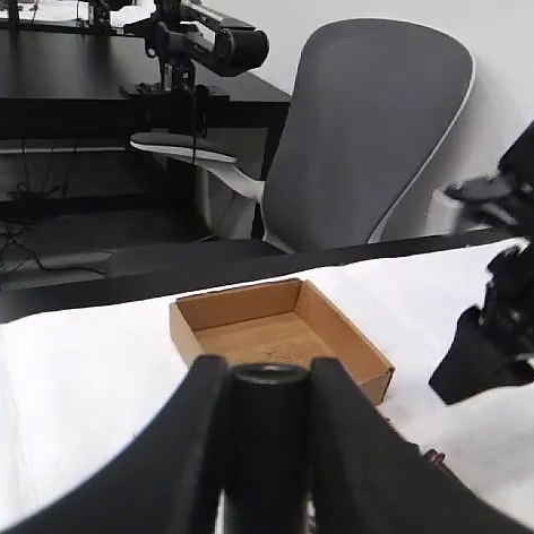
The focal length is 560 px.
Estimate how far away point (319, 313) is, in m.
0.571
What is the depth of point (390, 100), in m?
1.027
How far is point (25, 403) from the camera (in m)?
0.443
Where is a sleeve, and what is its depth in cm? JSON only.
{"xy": [264, 454], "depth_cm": 10.3}
